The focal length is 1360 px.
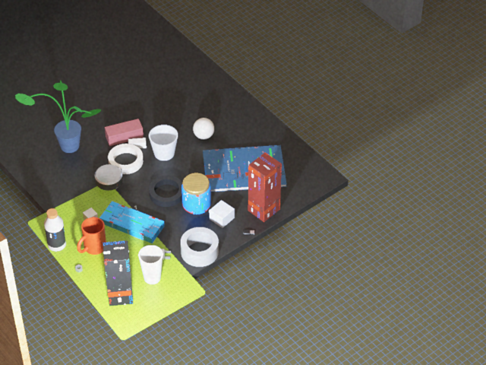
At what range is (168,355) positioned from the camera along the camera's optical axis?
15.175 feet

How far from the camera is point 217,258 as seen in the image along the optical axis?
4.00 meters

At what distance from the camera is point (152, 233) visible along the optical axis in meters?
4.03

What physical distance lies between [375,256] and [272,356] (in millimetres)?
577

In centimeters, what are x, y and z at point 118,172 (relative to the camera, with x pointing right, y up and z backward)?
(-38.1, 2.9, -418.0)

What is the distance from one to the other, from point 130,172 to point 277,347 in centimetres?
86.3

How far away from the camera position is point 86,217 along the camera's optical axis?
4.07 metres

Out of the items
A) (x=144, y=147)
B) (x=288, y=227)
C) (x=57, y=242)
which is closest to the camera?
(x=57, y=242)

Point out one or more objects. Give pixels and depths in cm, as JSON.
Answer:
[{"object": "book", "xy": [235, 166], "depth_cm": 423.5}, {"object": "box", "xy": [132, 222], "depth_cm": 406.1}]

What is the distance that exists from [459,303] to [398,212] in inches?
18.07

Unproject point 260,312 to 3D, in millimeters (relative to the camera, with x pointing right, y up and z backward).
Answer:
(60, -454, -4747)

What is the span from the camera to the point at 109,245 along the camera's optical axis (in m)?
3.77

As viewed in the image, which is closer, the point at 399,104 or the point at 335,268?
the point at 335,268

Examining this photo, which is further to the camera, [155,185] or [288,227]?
[288,227]

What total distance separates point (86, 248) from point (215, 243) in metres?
0.38

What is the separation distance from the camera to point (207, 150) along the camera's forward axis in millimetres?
4280

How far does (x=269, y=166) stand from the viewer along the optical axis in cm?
397.2

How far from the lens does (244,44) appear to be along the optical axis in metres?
5.68
